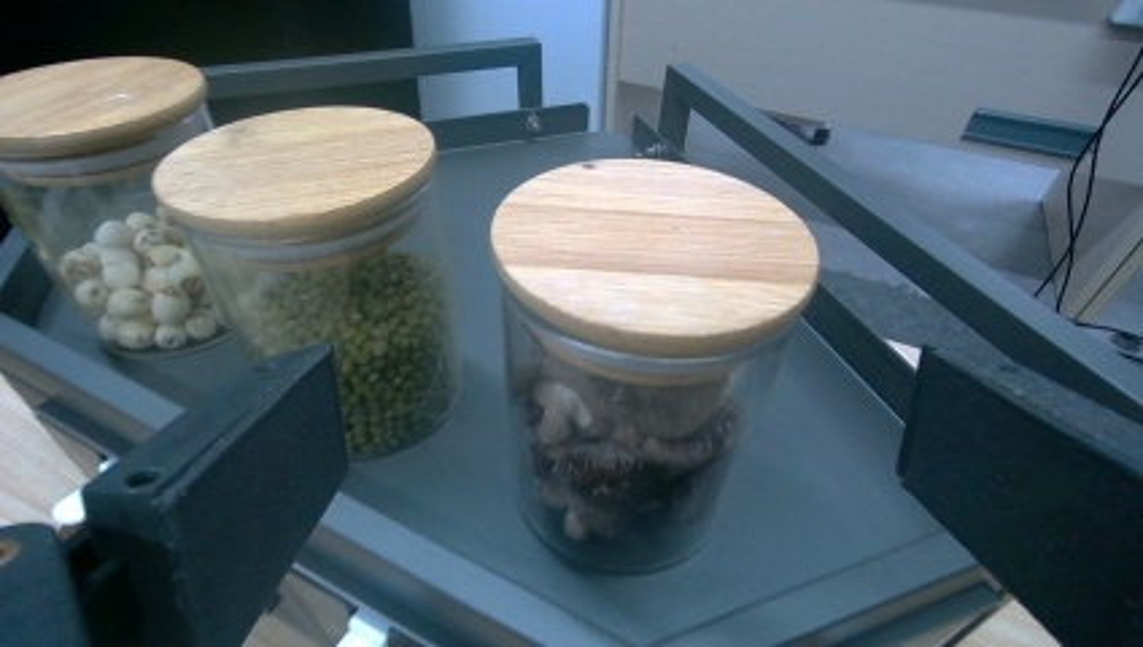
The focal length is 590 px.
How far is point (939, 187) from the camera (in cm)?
178.9
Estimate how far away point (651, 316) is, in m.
0.098
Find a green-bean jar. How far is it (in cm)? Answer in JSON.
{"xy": [330, 284], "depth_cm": 13.3}
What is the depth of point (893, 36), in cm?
122.2
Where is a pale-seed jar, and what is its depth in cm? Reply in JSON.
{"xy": [109, 214], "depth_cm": 16.8}
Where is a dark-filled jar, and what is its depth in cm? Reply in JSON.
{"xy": [648, 405], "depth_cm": 10.8}
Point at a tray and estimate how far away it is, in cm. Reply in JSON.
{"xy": [850, 446], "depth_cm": 18.3}
